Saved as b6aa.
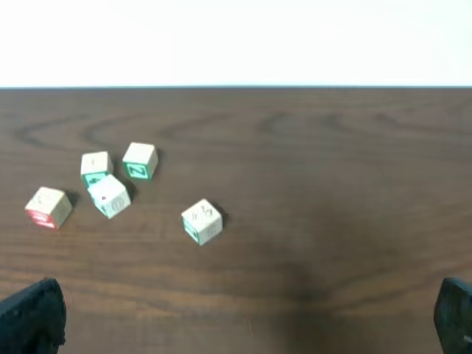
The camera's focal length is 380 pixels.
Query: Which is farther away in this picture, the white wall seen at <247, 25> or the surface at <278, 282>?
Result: Probably the white wall seen at <247, 25>.
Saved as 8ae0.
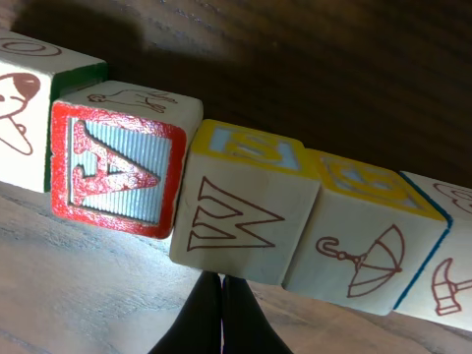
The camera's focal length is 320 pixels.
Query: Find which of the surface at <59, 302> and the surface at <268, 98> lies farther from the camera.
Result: The surface at <59, 302> sits farther back.
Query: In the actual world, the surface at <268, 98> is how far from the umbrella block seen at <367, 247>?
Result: Roughly 4.8 cm.
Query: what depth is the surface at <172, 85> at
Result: The surface at <172, 85> sits about 9.2 cm away.
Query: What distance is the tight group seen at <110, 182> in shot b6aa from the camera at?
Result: 41.8 cm from the camera.
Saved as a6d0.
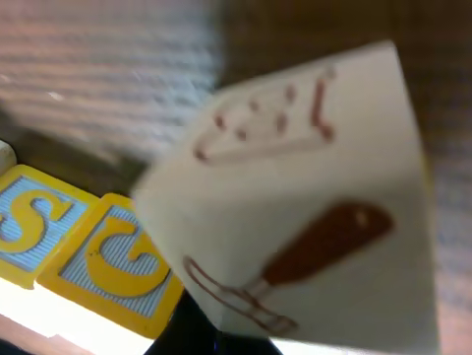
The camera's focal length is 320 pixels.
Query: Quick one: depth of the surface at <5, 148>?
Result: I'd estimate 8.2 cm.
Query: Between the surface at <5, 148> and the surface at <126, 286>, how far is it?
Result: About 5.1 cm, straight-line.
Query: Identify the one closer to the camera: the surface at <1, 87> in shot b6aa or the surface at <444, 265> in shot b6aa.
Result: The surface at <444, 265> in shot b6aa, by the look of it.
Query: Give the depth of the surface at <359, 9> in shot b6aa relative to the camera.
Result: 48.6 cm or so.
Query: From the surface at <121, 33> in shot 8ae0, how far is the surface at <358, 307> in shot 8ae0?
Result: About 9.7 cm apart.
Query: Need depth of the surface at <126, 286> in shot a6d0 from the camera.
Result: Around 7.2 cm.
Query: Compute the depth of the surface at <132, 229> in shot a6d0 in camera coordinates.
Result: I'd estimate 8.0 cm.
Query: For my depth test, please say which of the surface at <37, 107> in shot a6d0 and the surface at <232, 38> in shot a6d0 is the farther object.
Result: That would be the surface at <37, 107> in shot a6d0.
